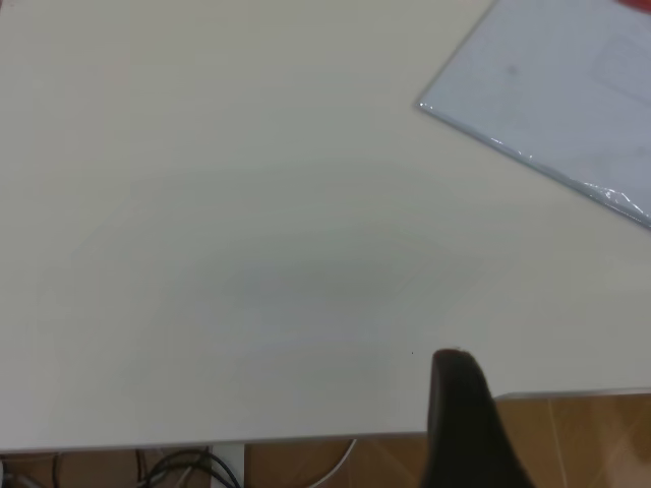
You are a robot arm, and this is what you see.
Query: Estimate the real-world distance between the spot at (411, 398) and the spot at (409, 401).
Result: Best guess: 3 mm.
Query: need distance the spot at (12, 434) to the spot at (600, 76)
Result: ~562 mm
Query: How far into the scene is the spot at (436, 207), counting from the camera?
Result: The depth is 516 mm.
Query: Need the closer of the spot at (409, 401) and the spot at (238, 65) to the camera.
Result: The spot at (409, 401) is closer.
Query: What is the depth value of the spot at (600, 76)?
Result: It's 571 mm away.
Query: is the spot at (12, 434) closer than 200 mm to the camera
Write 1 for yes and 0 for no.
Result: 0
Query: Depth to the spot at (2, 63), please.
Result: Estimated at 587 mm.
Query: If I drew a straight line from the spot at (238, 65) to the spot at (2, 63), how long would it be?
Result: I'd say 220 mm.
